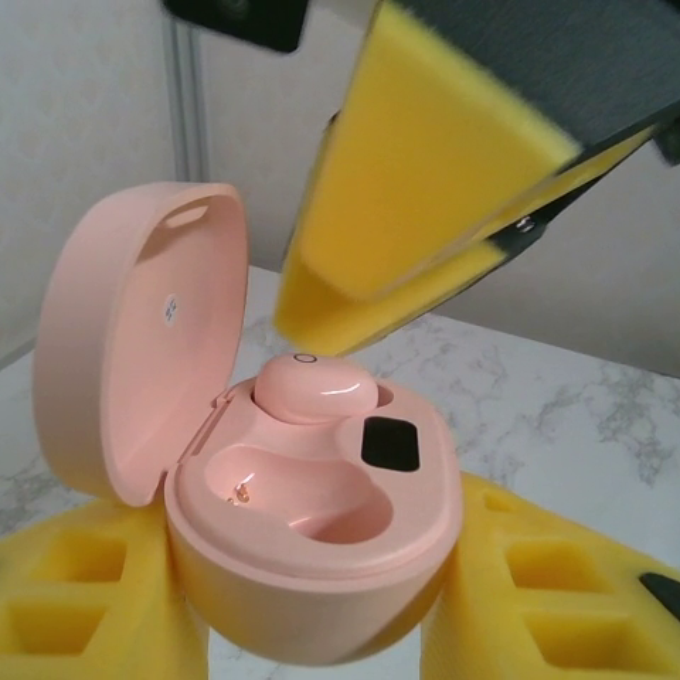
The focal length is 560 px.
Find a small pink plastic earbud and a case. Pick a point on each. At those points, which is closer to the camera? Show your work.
Small pink plastic earbud: at (312, 386), depth: about 9.2 cm
Case: at (326, 560), depth: about 6.0 cm
Depths: 6.0 < 9.2
Closer to the camera: case
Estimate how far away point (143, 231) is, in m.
0.061
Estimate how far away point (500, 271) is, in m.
0.702
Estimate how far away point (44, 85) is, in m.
0.563
